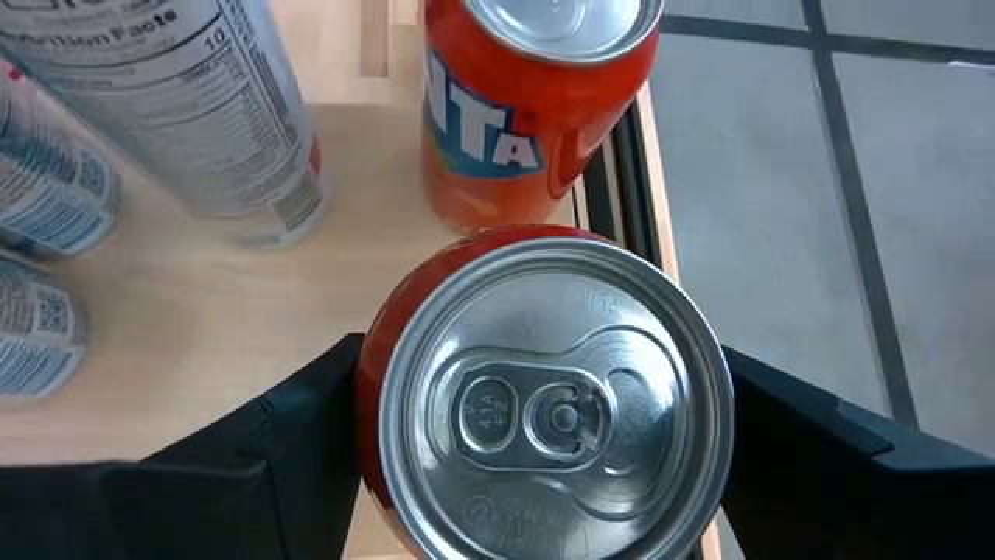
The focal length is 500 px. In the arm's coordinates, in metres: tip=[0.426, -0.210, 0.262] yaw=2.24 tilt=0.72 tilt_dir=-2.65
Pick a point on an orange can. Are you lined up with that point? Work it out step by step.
Orange can: at (527, 109)
Spot straight below the gripper: (542, 360)
Gap right in the image ≈ -0.003 m
Gap up in the image ≈ 0.064 m
Image right, in the arm's axes = (cos(yaw), sin(yaw)) = (cos(2.24), sin(2.24)) = (-0.620, 0.784)
Image up, in the arm's axes = (-sin(yaw), cos(yaw)) = (-0.784, -0.620)
Move = gap right × image right + gap up × image up = -0.003 × (-0.620, 0.784) + 0.064 × (-0.784, -0.620) = (-0.048, -0.042) m
New position = tip + move = (0.426, -0.210) + (-0.048, -0.042) = (0.378, -0.252) m
Length of the move = √((-0.048)² + (-0.042)²) = 0.064 m
Lined up (within 0.02 m)? 0.064 ≥ 0.02, so no
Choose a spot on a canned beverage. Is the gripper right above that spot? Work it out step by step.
Canned beverage: at (544, 420)
Spot straight below the gripper: (542, 360)
Gap right in the image ≈ -0.006 m
Gap up in the image ≈ -0.014 m
Image right, in the arm's axes = (cos(yaw), sin(yaw)) = (cos(2.24), sin(2.24)) = (-0.620, 0.784)
Image up, in the arm's axes = (-sin(yaw), cos(yaw)) = (-0.784, -0.620)
Move = gap right × image right + gap up × image up = -0.006 × (-0.620, 0.784) + (-0.014) × (-0.784, -0.620) = (0.015, 0.004) m
New position = tip + move = (0.426, -0.210) + (0.015, 0.004) = (0.441, -0.206) m
Length of the move = √(0.015² + 0.004²) = 0.016 m
Lined up (within 0.02 m)? 0.016 < 0.02, so yes
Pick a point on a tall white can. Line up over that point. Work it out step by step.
Tall white can: at (202, 109)
Spot straight below the gripper: (542, 360)
Gap right in the image ≈ -0.081 m
Gap up in the image ≈ 0.059 m
Image right, in the arm's axes = (cos(yaw), sin(yaw)) = (cos(2.24), sin(2.24)) = (-0.620, 0.784)
Image up, in the arm's axes = (-sin(yaw), cos(yaw)) = (-0.784, -0.620)
Move = gap right × image right + gap up × image up = -0.081 × (-0.620, 0.784) + 0.059 × (-0.784, -0.620) = (0.004, -0.100) m
New position = tip + move = (0.426, -0.210) + (0.004, -0.100) = (0.430, -0.310) m
Length of the move = √(0.004² + (-0.100)²) = 0.100 m
Lined up to begin with (within 0.02 m)? 0.100 ≥ 0.02, so no
